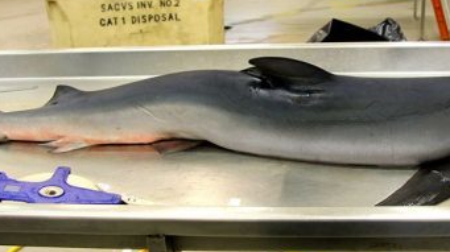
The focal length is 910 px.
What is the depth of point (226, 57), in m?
2.90
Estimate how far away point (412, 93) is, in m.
2.47
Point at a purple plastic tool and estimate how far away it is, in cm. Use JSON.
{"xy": [31, 190], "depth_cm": 215.8}
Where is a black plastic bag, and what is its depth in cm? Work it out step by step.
Location: (343, 33)
Opposite edges: (313, 33), (387, 40)
Span in pixels = √((387 − 313)² + (40 − 33)²) = 74 px
Real span ≈ 30.9 cm
Distance from the camera = focal length × real span ÷ span in pixels = 910 × 30.9 ÷ 74 = 380.0 cm
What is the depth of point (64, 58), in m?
2.90
